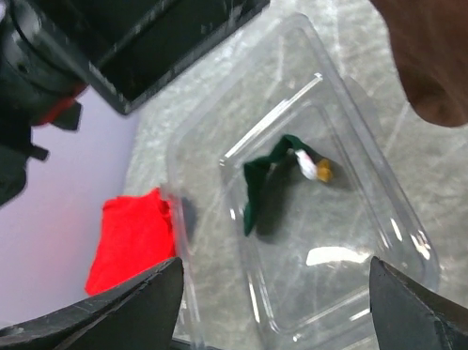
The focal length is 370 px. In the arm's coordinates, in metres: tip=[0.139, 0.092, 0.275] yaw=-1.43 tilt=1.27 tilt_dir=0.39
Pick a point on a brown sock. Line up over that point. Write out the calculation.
Brown sock: pixel (440, 37)
Spot straight below the gripper: (467, 309)
Offset right in the image ≈ 0.053 m (as if seen from straight overhead; perspective puts the point's pixel left of the landing spot)
Offset up in the image ≈ 0.160 m
Image right, in the arm's axes = (cos(yaw), sin(yaw)) = (cos(-1.43), sin(-1.43)) = (0.140, -0.990)
Image up, in the arm's axes = (-sin(yaw), cos(yaw)) = (0.990, 0.140)
Move = offset right · image right + offset up · image up = 0.053 · (0.140, -0.990) + 0.160 · (0.990, 0.140) = (0.166, -0.030) m
Target = tip + move = (0.139, 0.092) + (0.166, -0.030) = (0.305, 0.062) m
Length of the move = √(0.166² + (-0.030)²) = 0.169 m
Already lined up (within 0.02 m)? 0.169 ≥ 0.02, so no
